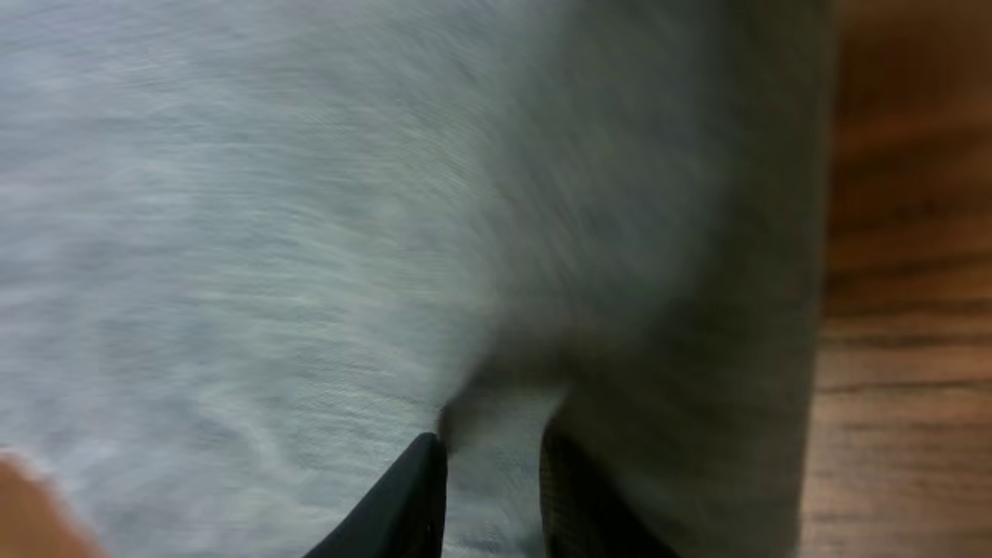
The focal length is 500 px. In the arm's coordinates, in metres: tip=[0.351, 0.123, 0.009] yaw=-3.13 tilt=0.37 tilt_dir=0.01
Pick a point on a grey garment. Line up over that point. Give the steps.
Grey garment: pixel (332, 186)
Where the gripper would land: (521, 404)
Error right in the image ≈ -0.044 m
Error up in the image ≈ 0.044 m
Image right, in the arm's axes = (cos(yaw), sin(yaw)) = (cos(-3.13), sin(-3.13)) = (-1.000, -0.012)
Image up, in the arm's axes = (-sin(yaw), cos(yaw)) = (0.012, -1.000)
Move = error right * image right + error up * image up = -0.044 * (-1.000, -0.012) + 0.044 * (0.012, -1.000) = (0.045, -0.043) m
Target = tip + move = (0.351, 0.123) + (0.045, -0.043) = (0.396, 0.080) m
Length of the move = sqrt(0.045^2 + (-0.043)^2) = 0.062 m
Lined up before moving (within 0.02 m)? 0.062 >= 0.02, so no
